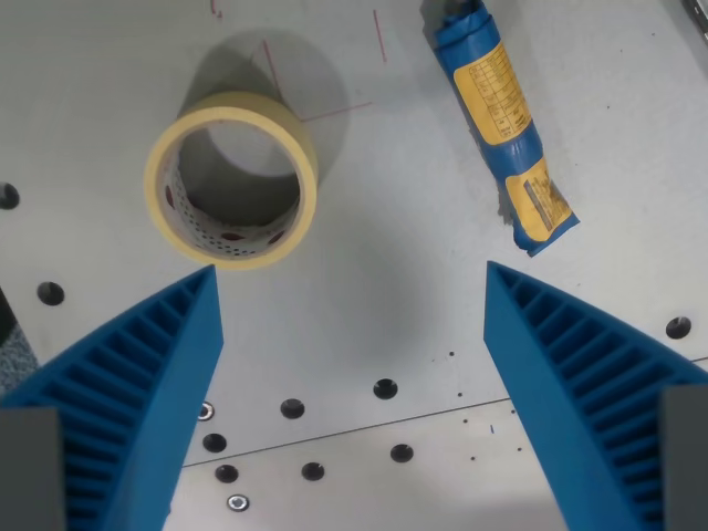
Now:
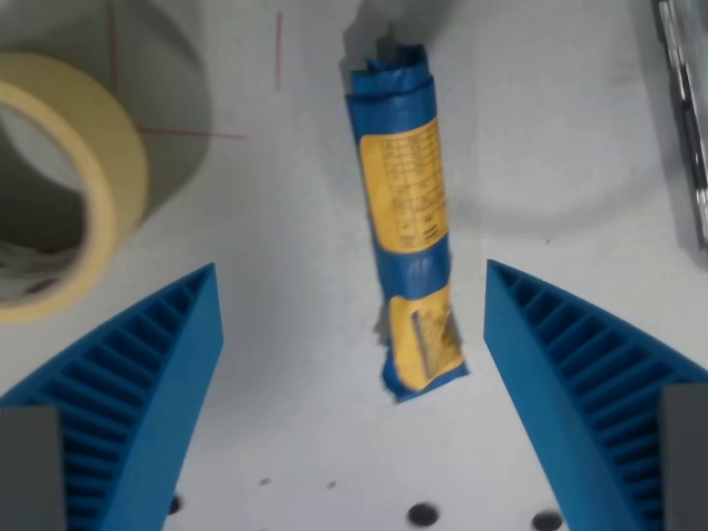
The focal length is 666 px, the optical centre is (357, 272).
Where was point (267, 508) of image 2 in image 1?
[457, 375]
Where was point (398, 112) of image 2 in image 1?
[475, 45]
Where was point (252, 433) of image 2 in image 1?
[431, 319]
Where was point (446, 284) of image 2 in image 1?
[542, 156]
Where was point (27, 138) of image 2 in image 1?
[234, 151]
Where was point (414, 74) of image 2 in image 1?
[478, 16]
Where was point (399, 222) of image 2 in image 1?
[496, 121]
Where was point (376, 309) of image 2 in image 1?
[496, 197]
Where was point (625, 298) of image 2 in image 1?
[681, 130]
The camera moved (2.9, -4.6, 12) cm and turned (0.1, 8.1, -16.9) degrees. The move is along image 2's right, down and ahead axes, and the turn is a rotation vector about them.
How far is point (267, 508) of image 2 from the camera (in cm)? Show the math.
In image 1: (457, 375)
Lens distortion: small
Corrected for the turn = (457, 375) rotated by (-0.1, -8.1, 16.9) degrees = (329, 386)
Disparity in y = 386 − 508 = -122 px
Pixels from centre = 386 − 272 = 114 px
Depth = (focal length × move down − pixels from centre × move ahead) ÷ disparity = (666 × (-4.6) − 114 × 12) ÷ (-122) = (-3063.6 − 1368) ÷ (-122) = -4431.6 ÷ (-122) = 36.3 cm
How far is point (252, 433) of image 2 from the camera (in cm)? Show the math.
In image 1: (431, 319)
Lens distortion: small
Corrected for the turn = (431, 319) rotated by (-0.1, -8.1, 16.9) degrees = (321, 326)
Disparity in y = 326 − 433 = -107 px
Pixels from centre = 326 − 272 = 54 px
Depth = (focal length × move down − pixels from centre × move ahead) ÷ disparity = (666 × (-4.6) − 54 × 12) ÷ (-107) = (-3063.6 − 648) ÷ (-107) = -3711.6 ÷ (-107) = 34.7 cm
